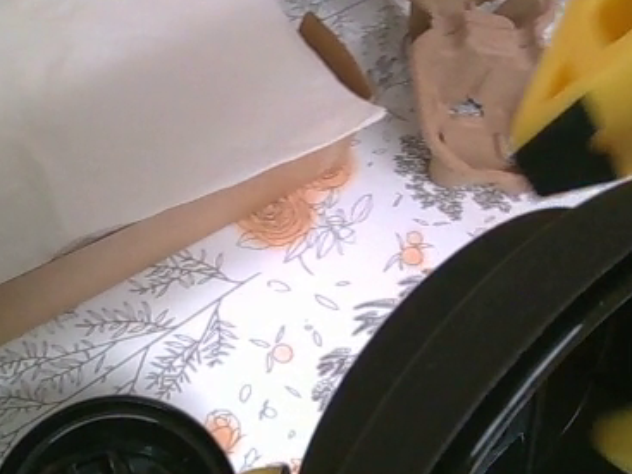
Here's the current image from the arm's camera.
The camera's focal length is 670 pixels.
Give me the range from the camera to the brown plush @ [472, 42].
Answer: Around 0.378 m
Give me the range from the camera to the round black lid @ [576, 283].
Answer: Around 0.062 m
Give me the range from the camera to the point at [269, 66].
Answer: Around 0.323 m
